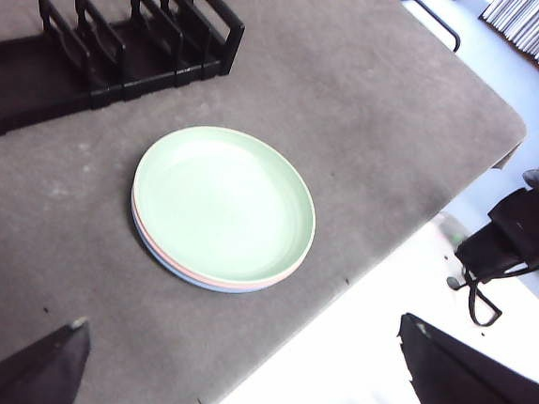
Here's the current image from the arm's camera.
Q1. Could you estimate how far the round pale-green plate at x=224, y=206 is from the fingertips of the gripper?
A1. around 37.1 centimetres

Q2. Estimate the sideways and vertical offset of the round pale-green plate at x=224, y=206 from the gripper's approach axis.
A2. 2.5 centimetres to the left, 8.0 centimetres down

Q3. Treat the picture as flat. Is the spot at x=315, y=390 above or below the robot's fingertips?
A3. below

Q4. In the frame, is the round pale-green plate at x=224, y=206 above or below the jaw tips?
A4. above

